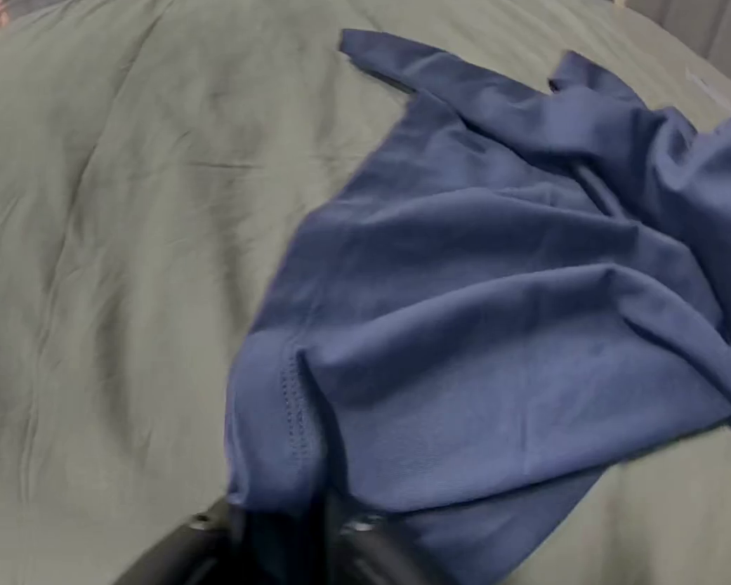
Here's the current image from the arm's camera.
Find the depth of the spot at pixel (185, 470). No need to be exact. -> Approximately 4 in
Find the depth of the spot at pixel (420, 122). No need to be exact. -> Approximately 8 in
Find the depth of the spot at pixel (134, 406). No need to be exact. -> Approximately 4 in
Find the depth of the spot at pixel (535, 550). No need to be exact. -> Approximately 4 in
